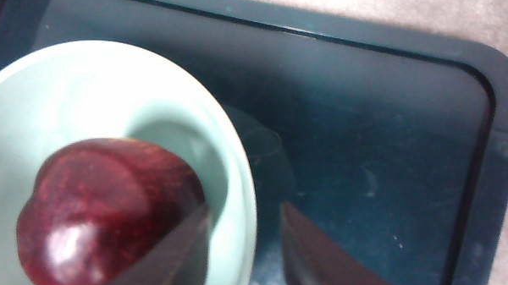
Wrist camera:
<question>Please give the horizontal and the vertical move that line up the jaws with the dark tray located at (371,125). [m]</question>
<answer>0.05m right and 0.01m up.</answer>
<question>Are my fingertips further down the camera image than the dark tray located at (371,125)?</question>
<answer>Yes.</answer>
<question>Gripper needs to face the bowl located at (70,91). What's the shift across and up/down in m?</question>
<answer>0.07m left and 0.03m up.</answer>
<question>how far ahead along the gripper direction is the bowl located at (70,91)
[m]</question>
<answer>0.04m.</answer>
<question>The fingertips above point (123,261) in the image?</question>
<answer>Yes.</answer>
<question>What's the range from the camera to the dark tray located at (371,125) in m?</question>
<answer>0.16m.</answer>
